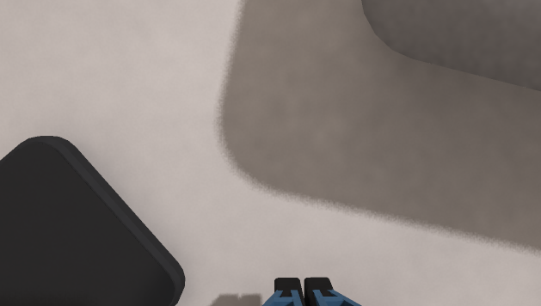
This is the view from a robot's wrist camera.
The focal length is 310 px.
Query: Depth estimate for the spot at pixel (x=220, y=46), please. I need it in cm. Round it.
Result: Roughly 10 cm from the viewpoint.
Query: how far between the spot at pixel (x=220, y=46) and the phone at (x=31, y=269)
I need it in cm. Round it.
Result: Somewhere around 9 cm.
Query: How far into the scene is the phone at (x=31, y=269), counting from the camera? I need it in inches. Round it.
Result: The camera is 4 in from the phone at (x=31, y=269).
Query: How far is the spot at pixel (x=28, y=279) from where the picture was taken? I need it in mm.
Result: Estimated at 93 mm.
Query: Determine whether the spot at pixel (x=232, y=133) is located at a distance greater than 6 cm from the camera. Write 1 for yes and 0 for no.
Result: 1
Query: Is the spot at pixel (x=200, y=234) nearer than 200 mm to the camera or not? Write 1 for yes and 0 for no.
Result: 1
